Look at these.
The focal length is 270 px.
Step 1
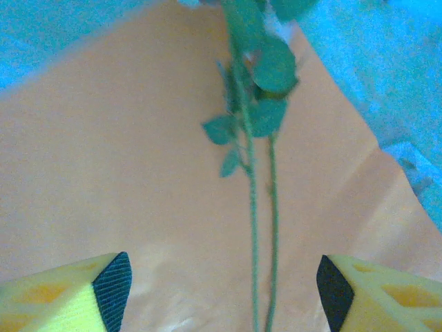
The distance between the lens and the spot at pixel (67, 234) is 209mm.
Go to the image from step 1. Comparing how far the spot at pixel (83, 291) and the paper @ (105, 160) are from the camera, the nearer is the spot at pixel (83, 291).
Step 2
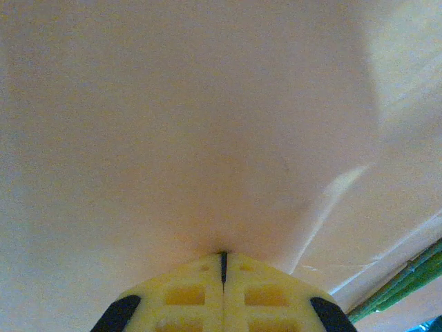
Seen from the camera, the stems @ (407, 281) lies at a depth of 169mm.
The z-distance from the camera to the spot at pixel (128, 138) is 52mm.
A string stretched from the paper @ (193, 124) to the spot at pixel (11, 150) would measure 33mm.
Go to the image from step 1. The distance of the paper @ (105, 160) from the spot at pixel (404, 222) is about 406mm.
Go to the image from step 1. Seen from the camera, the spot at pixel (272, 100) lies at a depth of 246mm.
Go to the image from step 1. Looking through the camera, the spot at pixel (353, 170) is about 344mm away.
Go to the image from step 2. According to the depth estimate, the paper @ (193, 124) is 55mm from the camera.
